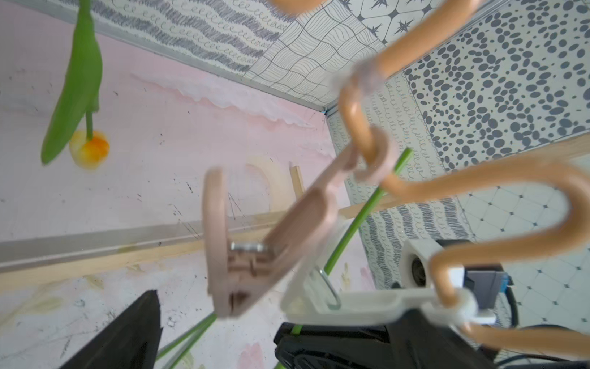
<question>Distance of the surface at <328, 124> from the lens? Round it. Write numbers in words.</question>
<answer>Ninety-four centimetres.</answer>
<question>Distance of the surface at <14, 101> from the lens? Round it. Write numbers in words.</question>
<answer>Twenty-seven centimetres.</answer>
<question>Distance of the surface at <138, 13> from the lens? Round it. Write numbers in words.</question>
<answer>Thirty-nine centimetres.</answer>
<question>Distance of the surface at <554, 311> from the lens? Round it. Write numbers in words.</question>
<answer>Fifty-seven centimetres.</answer>
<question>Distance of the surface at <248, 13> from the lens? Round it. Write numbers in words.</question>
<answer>Forty-five centimetres.</answer>
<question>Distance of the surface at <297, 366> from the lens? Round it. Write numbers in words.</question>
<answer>Eighteen centimetres.</answer>
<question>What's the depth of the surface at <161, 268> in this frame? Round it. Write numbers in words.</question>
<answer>Thirty-four centimetres.</answer>
